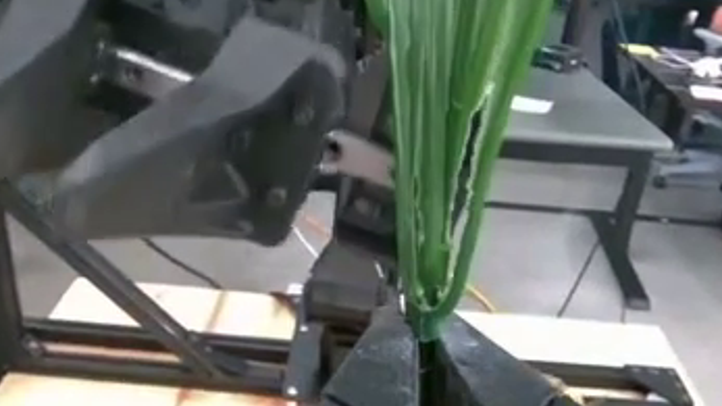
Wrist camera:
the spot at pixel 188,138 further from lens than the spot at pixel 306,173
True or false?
false
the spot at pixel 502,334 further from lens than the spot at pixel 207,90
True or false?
true
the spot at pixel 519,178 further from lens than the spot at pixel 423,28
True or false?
true
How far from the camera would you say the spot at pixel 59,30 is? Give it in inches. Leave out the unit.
6.3
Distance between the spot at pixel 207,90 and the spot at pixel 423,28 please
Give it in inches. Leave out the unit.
3.1
